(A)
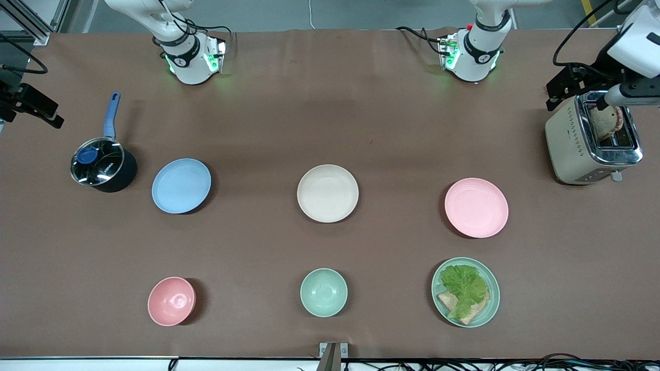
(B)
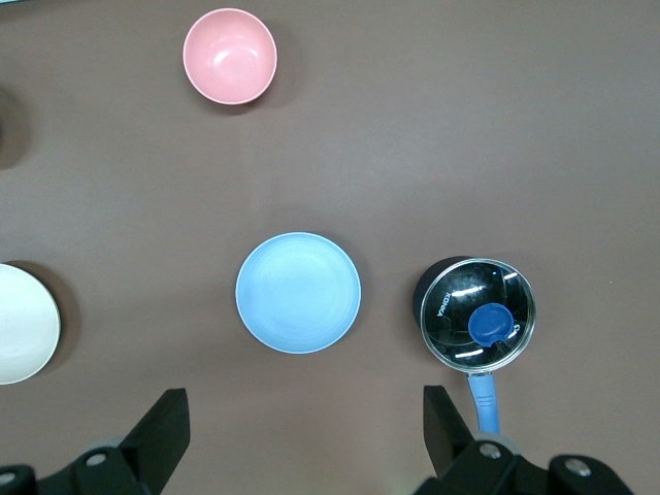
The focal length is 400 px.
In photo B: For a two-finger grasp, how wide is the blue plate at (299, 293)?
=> 8.0 inches.
